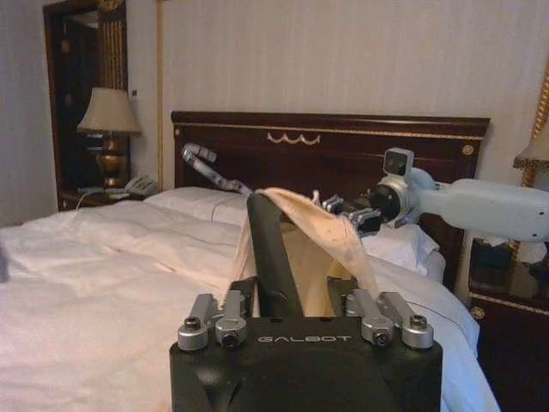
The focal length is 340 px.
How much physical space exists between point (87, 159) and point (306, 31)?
2640mm

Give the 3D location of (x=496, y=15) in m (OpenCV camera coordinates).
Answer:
(0.968, -0.860, 1.476)

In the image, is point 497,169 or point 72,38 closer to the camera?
point 497,169

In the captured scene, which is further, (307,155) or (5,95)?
(5,95)

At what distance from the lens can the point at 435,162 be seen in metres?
1.625

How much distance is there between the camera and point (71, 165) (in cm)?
339.0

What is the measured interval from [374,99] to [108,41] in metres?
2.223

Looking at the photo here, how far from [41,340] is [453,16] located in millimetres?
1955

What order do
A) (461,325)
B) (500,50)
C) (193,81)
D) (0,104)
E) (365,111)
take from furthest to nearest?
(0,104) → (193,81) → (365,111) → (500,50) → (461,325)

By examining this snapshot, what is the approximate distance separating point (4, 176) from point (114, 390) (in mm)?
3374

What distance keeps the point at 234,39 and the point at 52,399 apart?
2.117 m

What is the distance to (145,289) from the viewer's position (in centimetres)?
95.6

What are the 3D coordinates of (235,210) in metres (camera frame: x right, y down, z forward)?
(-0.217, 0.001, 1.810)

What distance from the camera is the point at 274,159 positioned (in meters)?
2.069

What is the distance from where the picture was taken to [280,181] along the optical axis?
2069 millimetres

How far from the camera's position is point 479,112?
61.58 inches

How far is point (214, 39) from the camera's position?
2219 millimetres

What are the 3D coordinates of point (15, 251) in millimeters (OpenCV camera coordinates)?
(-942, 150, 1212)

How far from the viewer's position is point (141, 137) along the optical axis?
106.65 inches

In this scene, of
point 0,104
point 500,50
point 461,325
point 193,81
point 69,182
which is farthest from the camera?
point 69,182

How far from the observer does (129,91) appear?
2698 millimetres

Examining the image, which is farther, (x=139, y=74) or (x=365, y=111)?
(x=139, y=74)

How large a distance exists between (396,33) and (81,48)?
298.0 centimetres
